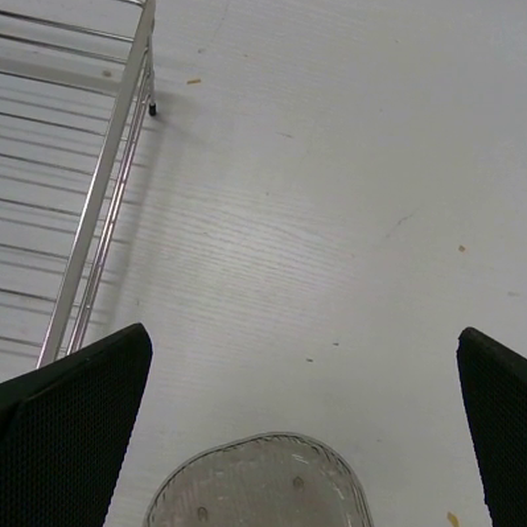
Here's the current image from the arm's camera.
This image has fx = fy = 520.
38mm forward along the gripper axis — would that still leave it short of the pale translucent grey plate at pixel column 264, row 511? Reply YES or NO.
NO
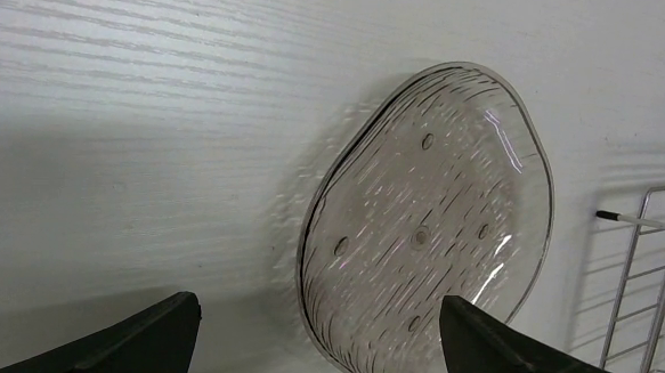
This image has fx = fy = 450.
260mm forward along the gripper axis — would that still leave it short of the dish rack at pixel column 646, row 224? Reply YES or NO.
NO
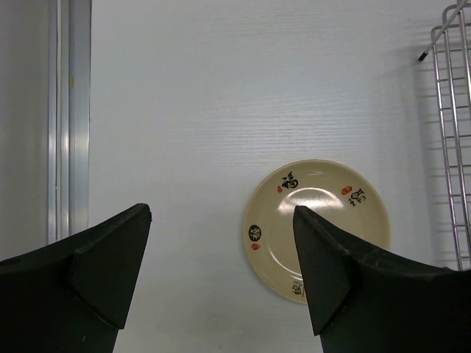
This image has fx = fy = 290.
300mm forward along the gripper axis — would that still leave it short of the pale translucent plate at pixel column 326, row 187? Reply YES or NO.
NO
